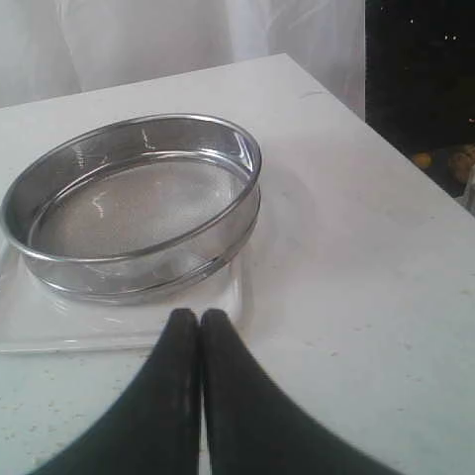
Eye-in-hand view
The sieve near (134, 203) would end up on which side, left or right, if the picture were turned through 180°? Answer: right
Of the right or left border of the picture, which does the sieve near (134, 203) sit away from? Answer: right
